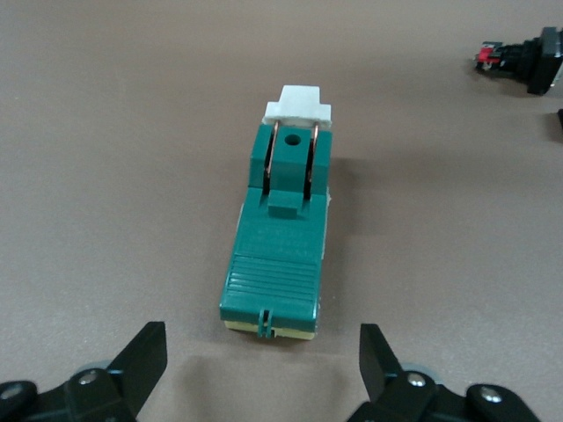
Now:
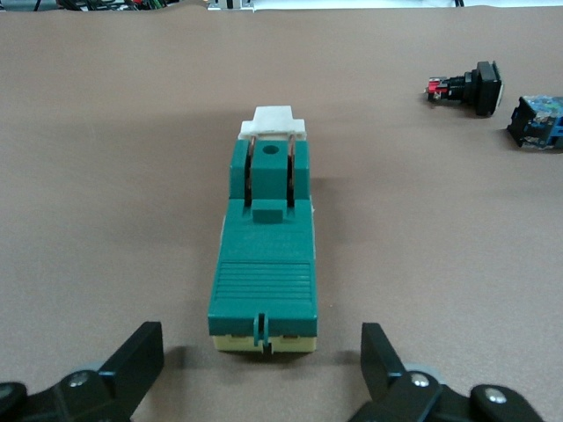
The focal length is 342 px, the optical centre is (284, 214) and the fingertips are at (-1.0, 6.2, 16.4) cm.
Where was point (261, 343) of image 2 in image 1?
[265, 334]
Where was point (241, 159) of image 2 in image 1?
[262, 147]
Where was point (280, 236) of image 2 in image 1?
[292, 234]
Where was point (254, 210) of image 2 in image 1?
[270, 206]
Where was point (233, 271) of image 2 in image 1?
[245, 265]
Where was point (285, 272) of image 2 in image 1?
[292, 271]
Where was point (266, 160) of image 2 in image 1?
[286, 152]
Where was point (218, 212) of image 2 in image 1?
[239, 189]
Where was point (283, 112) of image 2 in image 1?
[311, 95]
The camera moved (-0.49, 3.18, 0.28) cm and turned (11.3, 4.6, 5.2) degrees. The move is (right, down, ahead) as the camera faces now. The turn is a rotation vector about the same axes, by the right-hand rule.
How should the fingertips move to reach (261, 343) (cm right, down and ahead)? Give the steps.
Same point in image 1: (265, 334)
Lens distortion: small
Without the rotation = (265, 334) rotated by (-11.3, -4.6, -5.2) degrees = (249, 420)
Parallax in y = 420 - 343 = 77 px
Pixels from centre = 420 - 214 = 206 px
Depth = (focal length × move down - pixels from centre × move ahead) / parallax = (342 × 3.18 - 206 × 0.28) / 77 = (1087.56 - 57.68) / 77 = 1029.88 / 77 = 13.4 cm
Right of the camera = (x - centre x) × depth / focal length = (261 - 284) × 13.4 / 342 = -0.9 cm
Down from the camera = (y - centre y) × depth / focal length = (343 - 214) × 13.4 / 342 = 5.1 cm
From the fingertips = (right, down, depth) - fingertips = (-0.9, 5.1, 13.4) - (-1.0, 6.2, 16.4) = (0.1, -1.1, -3.0) cm
Would the fingertips close on that exact spot? maybe
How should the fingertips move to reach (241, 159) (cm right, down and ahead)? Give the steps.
Same point in image 1: (262, 147)
Lens distortion: small
Without the rotation = (262, 147) rotated by (-11.3, -4.6, -5.2) degrees = (232, 218)
Parallax in y = 218 - 159 = 59 px
Pixels from centre = 218 - 214 = 4 px
Depth = (focal length × move down - pixels from centre × move ahead) / parallax = (342 × 3.18 - 4 × 0.28) / 59 = (1087.56 - 1.12) / 59 = 1086.44 / 59 = 18.4 cm
Right of the camera = (x - centre x) × depth / focal length = (241 - 284) × 18.4 / 342 = -2.3 cm
Down from the camera = (y - centre y) × depth / focal length = (159 - 214) × 18.4 / 342 = -3.0 cm
From the fingertips = (right, down, depth) - fingertips = (-2.3, -3.0, 18.4) - (-1.0, 6.2, 16.4) = (-1.3, -9.2, 2.0) cm
Would the fingertips close on that exact spot? no
